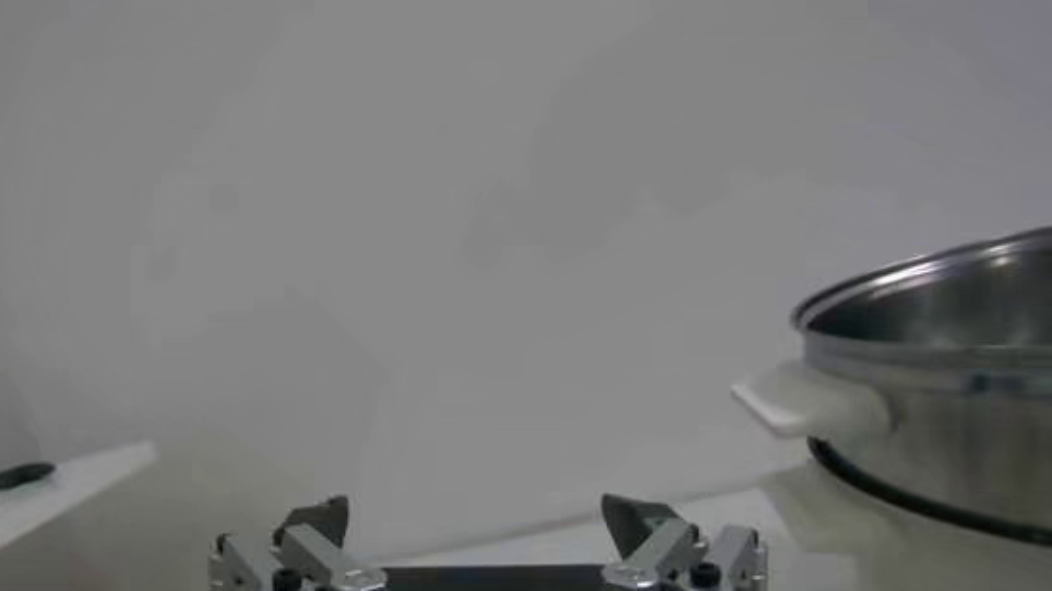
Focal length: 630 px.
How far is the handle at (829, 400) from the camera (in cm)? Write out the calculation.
Actual size ≈ 7.4 cm
Opposite edges: (733, 397), (885, 403)
Size in the image = √((885 - 733)² + (403 - 397)²) = 152 px
Depth = focal length · actual size / size in the image = 630 · 7.4 / 152 = 30.7 cm
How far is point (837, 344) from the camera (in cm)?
28.5
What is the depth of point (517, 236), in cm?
63.1
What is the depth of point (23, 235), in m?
0.699
